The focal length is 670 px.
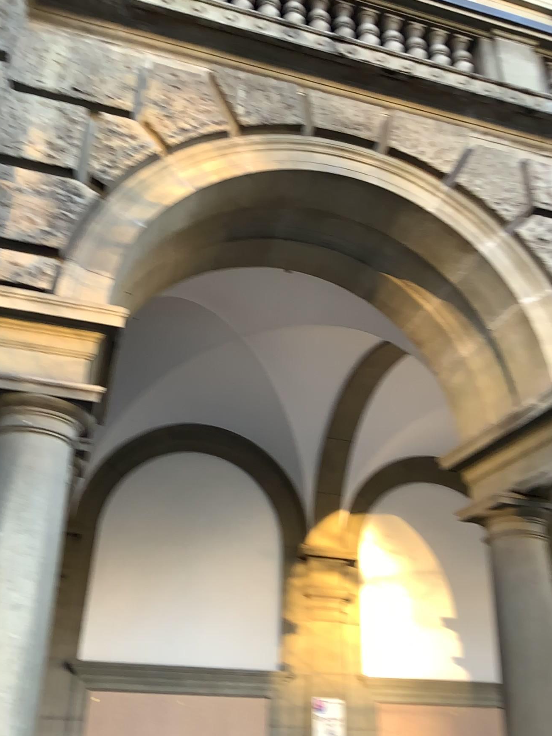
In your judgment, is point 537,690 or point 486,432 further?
point 486,432

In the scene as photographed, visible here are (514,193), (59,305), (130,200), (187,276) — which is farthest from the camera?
(187,276)

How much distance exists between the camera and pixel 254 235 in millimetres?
4661

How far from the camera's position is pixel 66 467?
3020 mm

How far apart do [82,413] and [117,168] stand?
1.41 meters

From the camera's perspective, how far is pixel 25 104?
3566 mm

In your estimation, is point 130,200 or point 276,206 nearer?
point 130,200

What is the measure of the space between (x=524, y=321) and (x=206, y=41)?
264cm

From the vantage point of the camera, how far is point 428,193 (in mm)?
4312

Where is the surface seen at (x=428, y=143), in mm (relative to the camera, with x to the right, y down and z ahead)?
(995, -1463, 4407)

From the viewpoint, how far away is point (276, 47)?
4385 millimetres

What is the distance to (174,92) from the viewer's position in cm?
405

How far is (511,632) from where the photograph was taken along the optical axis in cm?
406

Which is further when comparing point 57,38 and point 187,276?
point 187,276

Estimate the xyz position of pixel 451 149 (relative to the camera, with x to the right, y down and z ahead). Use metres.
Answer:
(1.14, -1.42, 4.41)

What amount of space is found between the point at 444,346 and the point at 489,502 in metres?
1.14

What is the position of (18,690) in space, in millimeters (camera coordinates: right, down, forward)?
(-959, 1201, 2498)

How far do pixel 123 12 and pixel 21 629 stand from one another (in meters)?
3.52

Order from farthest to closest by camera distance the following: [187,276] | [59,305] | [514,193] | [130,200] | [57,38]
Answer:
1. [187,276]
2. [514,193]
3. [57,38]
4. [130,200]
5. [59,305]

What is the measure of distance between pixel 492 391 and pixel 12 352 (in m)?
3.04

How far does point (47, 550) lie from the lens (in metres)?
2.78

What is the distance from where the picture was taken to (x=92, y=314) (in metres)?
3.15

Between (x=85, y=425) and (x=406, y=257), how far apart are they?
8.42 feet
